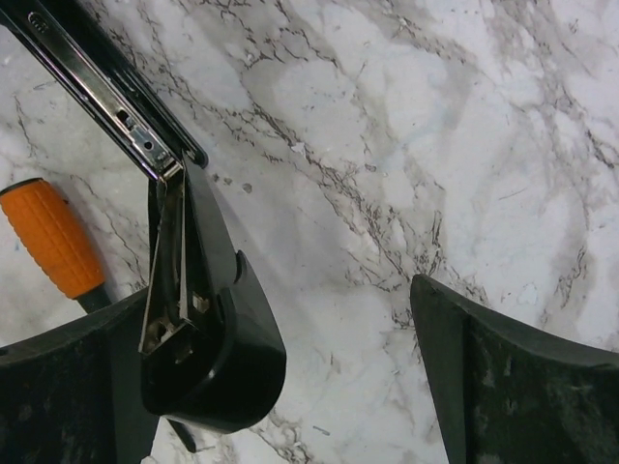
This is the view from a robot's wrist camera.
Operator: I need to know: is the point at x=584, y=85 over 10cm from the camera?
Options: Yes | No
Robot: Yes
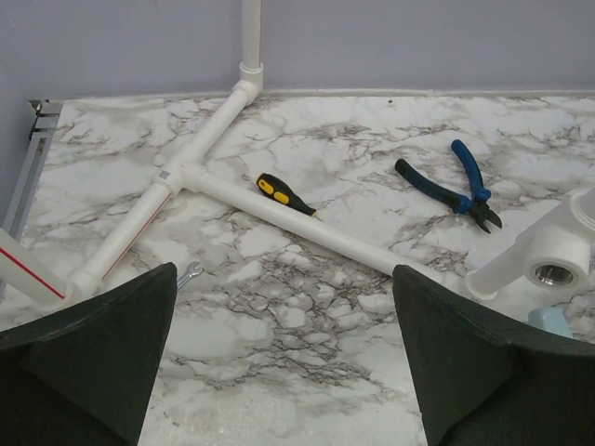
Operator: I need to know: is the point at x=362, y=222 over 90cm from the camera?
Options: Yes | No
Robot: No
